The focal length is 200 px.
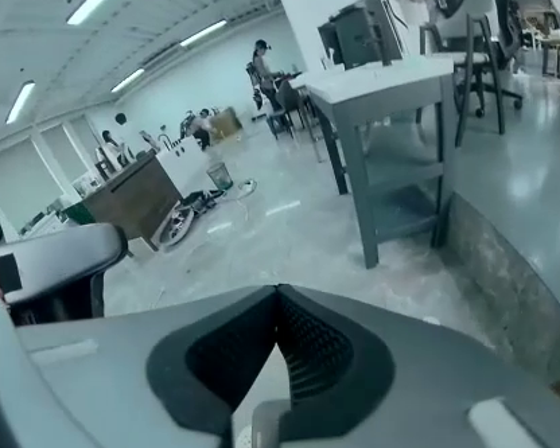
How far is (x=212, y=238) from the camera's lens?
1606 mm

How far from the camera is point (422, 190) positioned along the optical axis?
905 mm

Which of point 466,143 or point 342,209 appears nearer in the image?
point 466,143

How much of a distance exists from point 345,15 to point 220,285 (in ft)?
8.491

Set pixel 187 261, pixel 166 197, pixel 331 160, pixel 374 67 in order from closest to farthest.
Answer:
pixel 374 67, pixel 331 160, pixel 187 261, pixel 166 197

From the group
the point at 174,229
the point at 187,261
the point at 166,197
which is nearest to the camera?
the point at 187,261

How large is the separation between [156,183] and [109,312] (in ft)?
4.268

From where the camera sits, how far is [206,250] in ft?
4.951

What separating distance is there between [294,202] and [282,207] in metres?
0.104

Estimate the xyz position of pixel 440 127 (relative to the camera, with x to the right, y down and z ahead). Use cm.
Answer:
(52.1, -28.8, 50.2)

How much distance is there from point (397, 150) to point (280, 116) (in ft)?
8.237

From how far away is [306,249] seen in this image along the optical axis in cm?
117.7

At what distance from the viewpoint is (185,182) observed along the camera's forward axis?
298.6cm

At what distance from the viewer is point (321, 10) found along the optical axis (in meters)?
1.695

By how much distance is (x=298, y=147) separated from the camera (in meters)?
2.448

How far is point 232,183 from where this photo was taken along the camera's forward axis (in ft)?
7.554

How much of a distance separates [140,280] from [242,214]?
1.033 meters

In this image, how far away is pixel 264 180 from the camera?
6.759 ft

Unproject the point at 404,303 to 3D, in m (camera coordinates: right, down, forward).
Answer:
(0.496, 0.336, 0.749)

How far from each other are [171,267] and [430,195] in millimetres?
1768

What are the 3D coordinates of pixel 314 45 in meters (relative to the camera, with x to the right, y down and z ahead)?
(0.392, -1.938, 1.685)

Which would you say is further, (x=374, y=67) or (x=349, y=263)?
(x=349, y=263)

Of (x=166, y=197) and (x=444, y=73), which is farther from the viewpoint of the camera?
(x=166, y=197)
